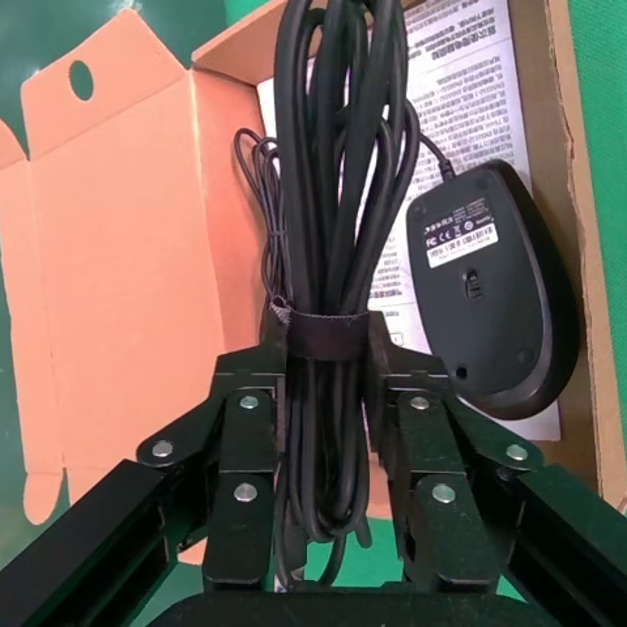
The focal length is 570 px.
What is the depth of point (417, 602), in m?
0.070
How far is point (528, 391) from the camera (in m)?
0.223
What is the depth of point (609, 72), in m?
0.214
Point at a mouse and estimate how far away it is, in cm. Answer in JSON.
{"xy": [493, 289], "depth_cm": 22.8}
